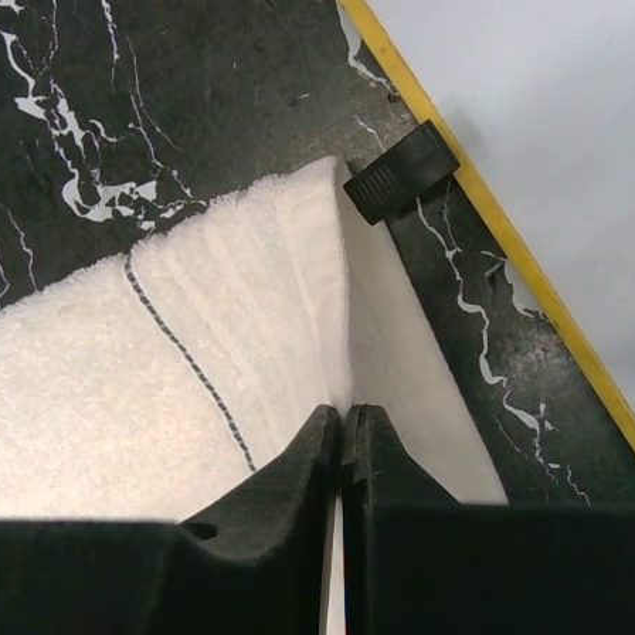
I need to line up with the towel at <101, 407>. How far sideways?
left by 3.3 inches
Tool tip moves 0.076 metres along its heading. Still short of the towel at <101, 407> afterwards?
no
